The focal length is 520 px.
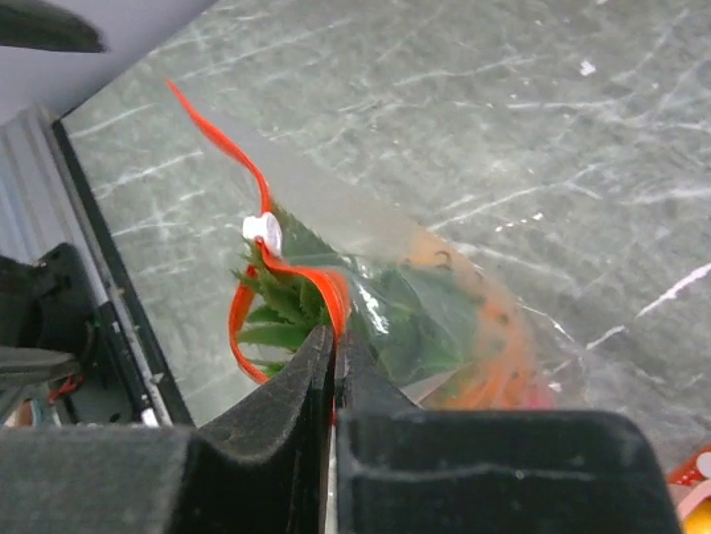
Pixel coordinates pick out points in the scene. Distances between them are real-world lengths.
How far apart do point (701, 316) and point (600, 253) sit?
7.7cm

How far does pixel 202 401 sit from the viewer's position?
1.412 feet

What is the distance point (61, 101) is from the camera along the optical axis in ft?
1.972

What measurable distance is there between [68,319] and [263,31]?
33.6cm

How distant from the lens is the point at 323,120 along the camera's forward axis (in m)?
0.479

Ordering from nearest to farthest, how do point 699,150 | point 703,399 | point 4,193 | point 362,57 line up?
point 703,399
point 699,150
point 362,57
point 4,193

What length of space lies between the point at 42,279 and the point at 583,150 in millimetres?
497

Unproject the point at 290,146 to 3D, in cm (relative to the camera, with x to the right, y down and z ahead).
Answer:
(-6.0, -11.1, 48.1)

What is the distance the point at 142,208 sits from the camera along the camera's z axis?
50.9cm

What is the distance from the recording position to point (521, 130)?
424mm

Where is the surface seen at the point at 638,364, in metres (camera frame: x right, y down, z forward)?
(0.194, 0.066, 0.351)

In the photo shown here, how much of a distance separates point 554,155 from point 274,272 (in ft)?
1.039

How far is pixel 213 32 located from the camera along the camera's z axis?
0.551 m

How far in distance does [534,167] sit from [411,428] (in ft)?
1.355

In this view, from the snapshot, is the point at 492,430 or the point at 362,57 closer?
the point at 492,430

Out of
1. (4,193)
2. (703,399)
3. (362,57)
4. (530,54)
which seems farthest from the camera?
(4,193)

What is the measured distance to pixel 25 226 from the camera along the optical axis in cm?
54.0

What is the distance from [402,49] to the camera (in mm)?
479

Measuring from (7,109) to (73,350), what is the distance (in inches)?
12.62

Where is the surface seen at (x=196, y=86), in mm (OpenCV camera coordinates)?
(-164, -185, 535)

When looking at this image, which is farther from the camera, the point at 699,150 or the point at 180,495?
the point at 699,150

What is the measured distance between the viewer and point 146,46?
0.597 m

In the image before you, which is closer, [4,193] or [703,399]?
[703,399]
